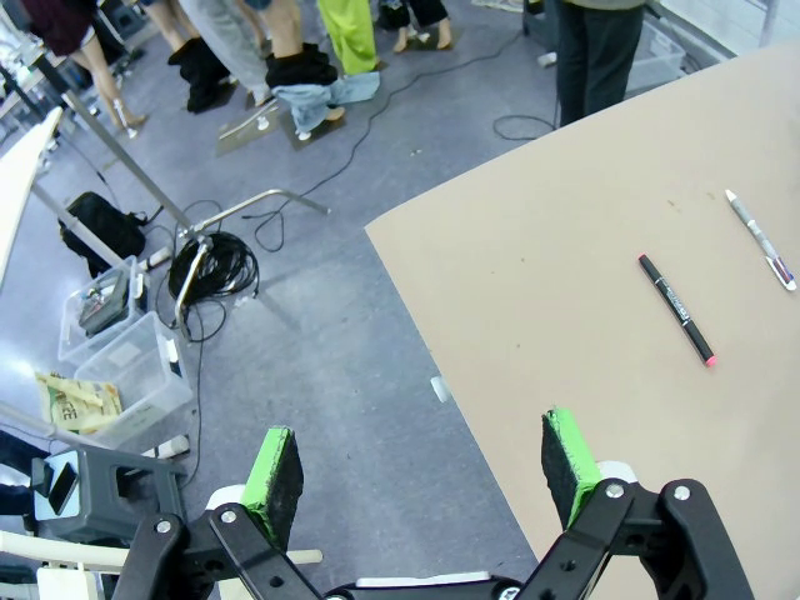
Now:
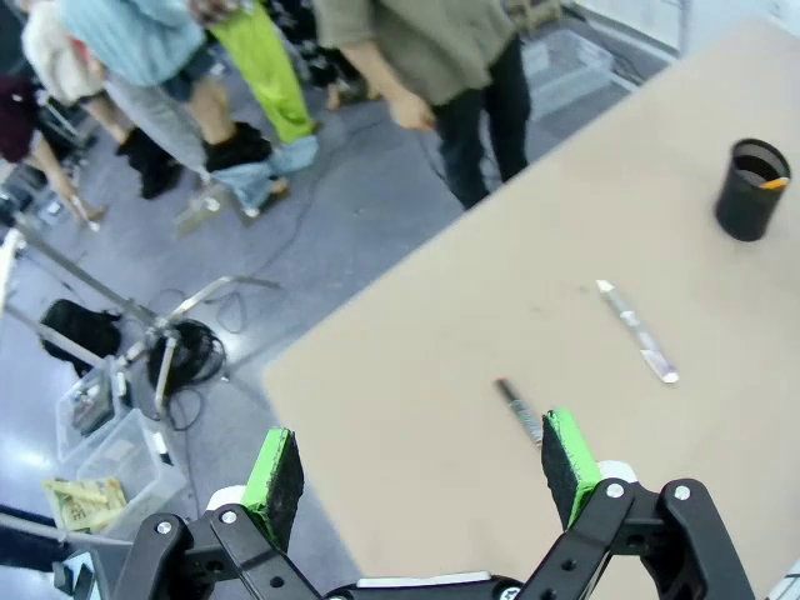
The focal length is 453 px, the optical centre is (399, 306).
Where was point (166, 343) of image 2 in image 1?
[198, 248]
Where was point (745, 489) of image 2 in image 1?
out of view
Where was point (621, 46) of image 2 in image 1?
[691, 47]
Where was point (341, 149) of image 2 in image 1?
[403, 90]
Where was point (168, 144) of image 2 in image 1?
[226, 57]
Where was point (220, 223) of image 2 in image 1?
[268, 143]
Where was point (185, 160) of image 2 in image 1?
[241, 77]
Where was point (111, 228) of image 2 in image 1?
[149, 137]
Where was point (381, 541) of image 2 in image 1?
[506, 412]
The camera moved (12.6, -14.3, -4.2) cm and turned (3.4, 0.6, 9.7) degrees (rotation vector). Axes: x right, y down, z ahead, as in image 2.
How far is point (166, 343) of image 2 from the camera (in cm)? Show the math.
In image 1: (198, 248)
Lens distortion: too large to triangulate
Depth ≈ 183.2 cm
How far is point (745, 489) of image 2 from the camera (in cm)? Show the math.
In image 1: out of view, so can't triangulate
Depth ≈ 32.3 cm
